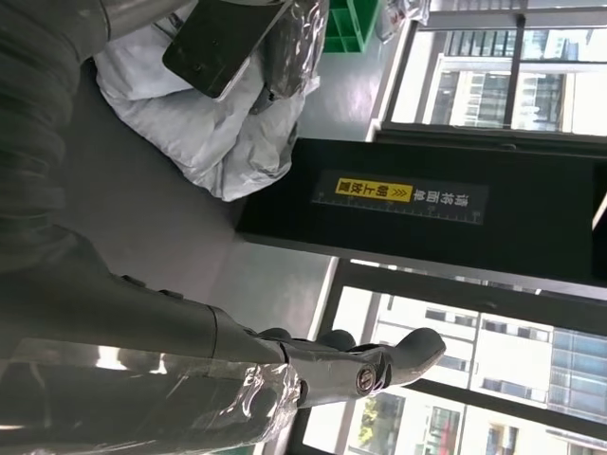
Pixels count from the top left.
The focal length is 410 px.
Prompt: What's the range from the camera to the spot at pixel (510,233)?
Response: The estimated depth of the spot at pixel (510,233) from the camera is 41 centimeters.

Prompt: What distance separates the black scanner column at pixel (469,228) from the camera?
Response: The black scanner column at pixel (469,228) has a depth from the camera of 43 centimeters.

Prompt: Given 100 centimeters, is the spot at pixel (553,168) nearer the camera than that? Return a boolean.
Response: True

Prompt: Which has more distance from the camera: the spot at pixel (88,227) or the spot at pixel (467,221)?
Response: Between the spot at pixel (467,221) and the spot at pixel (88,227), the more distant from the lens is the spot at pixel (467,221).

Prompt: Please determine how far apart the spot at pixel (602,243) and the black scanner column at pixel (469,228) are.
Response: A straight line from the spot at pixel (602,243) to the black scanner column at pixel (469,228) would be 13 centimeters long.

